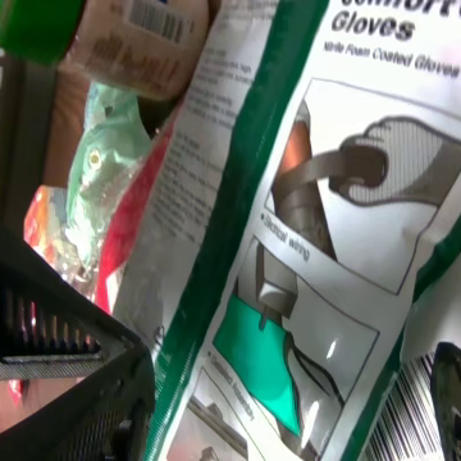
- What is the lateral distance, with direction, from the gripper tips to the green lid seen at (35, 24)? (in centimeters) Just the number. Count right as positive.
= -10.3
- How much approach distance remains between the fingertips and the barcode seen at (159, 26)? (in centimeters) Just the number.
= 14.1
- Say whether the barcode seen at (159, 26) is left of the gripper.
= Yes.
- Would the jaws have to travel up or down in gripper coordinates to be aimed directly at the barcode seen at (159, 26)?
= up
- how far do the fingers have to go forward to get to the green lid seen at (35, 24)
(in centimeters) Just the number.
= 11.5
